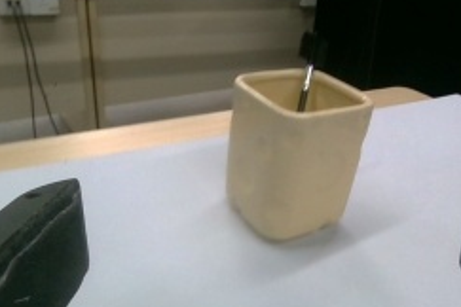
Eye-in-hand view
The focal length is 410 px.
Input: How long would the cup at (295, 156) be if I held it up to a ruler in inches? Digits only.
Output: 5.3
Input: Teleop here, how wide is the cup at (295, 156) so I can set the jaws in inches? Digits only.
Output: 3.8
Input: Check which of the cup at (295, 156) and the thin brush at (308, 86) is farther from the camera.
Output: thin brush
